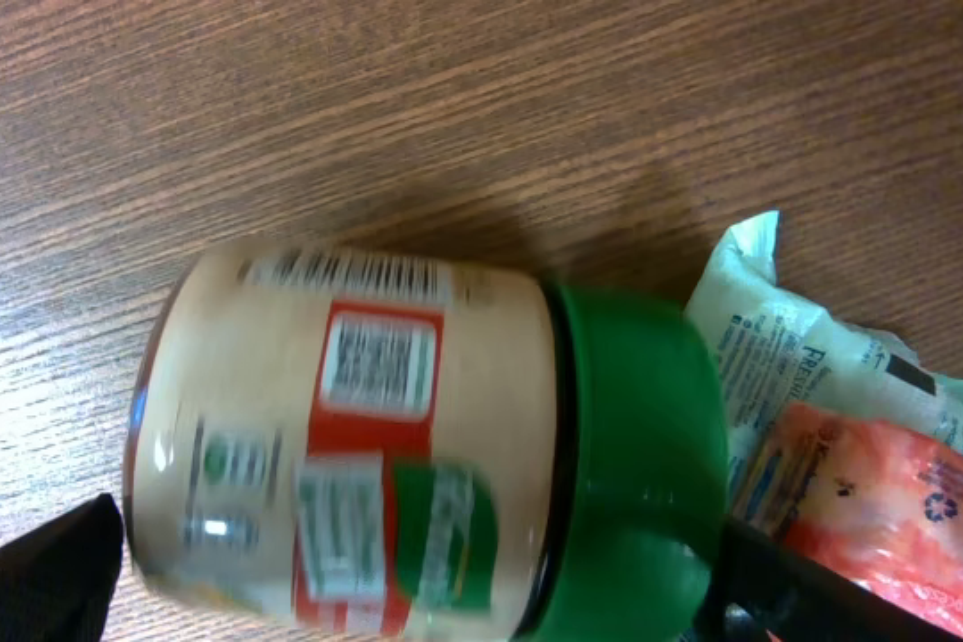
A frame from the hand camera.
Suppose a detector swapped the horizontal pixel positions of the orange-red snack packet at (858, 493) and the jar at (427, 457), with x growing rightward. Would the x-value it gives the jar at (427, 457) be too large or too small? too large
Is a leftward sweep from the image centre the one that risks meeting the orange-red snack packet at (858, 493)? no
